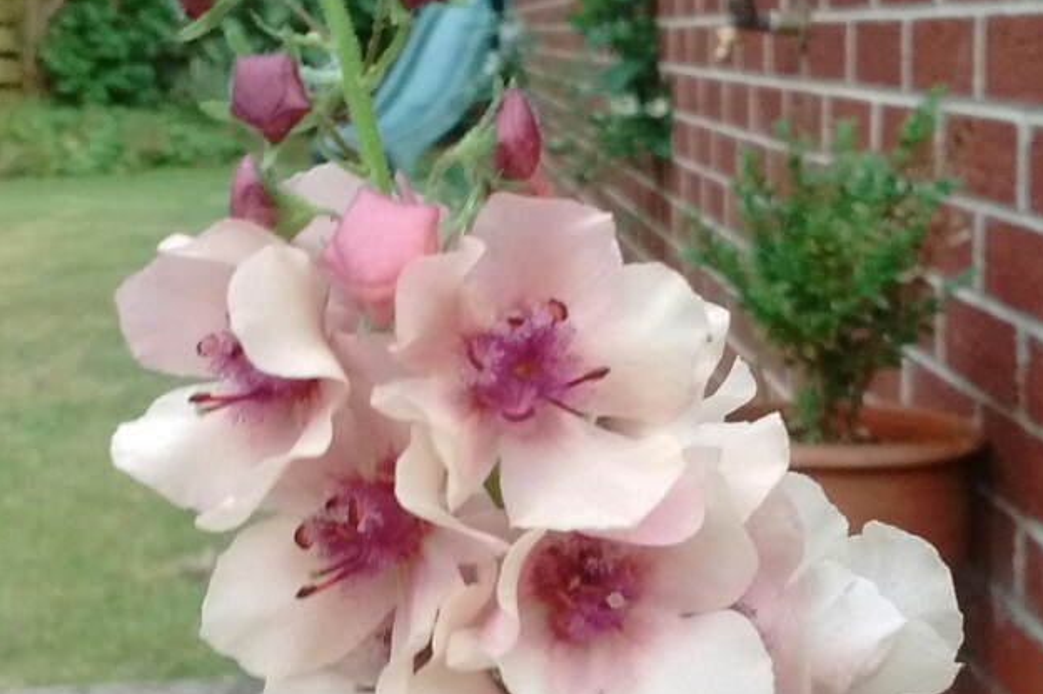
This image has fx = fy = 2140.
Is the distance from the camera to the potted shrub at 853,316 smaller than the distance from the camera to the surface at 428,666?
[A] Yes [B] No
[B]
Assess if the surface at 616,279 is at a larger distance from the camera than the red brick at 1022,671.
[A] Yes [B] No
[B]
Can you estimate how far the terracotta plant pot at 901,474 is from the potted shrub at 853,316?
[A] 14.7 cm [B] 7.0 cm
[A]
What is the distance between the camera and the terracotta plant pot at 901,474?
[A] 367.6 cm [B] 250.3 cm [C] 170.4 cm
[C]
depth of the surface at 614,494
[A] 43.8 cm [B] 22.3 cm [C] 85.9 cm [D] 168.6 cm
[C]
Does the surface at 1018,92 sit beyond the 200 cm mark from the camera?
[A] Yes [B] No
[B]
